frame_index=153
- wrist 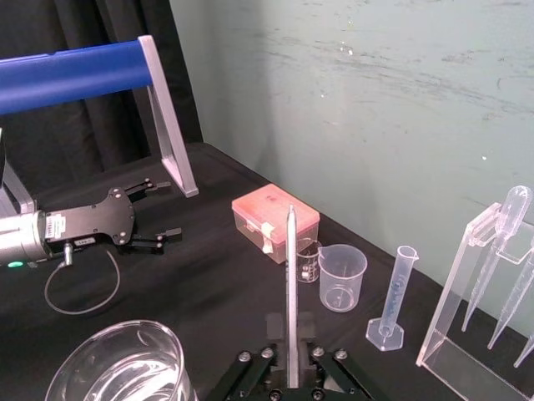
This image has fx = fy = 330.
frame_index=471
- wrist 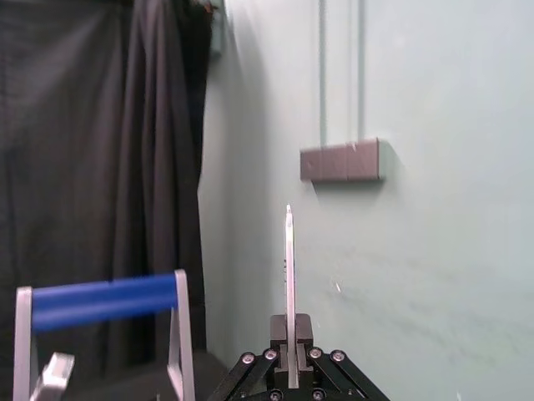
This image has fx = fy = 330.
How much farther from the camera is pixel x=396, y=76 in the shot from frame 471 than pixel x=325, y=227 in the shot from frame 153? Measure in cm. 18.0 cm
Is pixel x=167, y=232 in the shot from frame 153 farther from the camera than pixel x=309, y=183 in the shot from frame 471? No
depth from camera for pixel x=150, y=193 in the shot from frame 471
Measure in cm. 110.3 cm
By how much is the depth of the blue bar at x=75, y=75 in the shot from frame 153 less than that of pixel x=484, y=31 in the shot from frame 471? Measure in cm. 8.1 cm
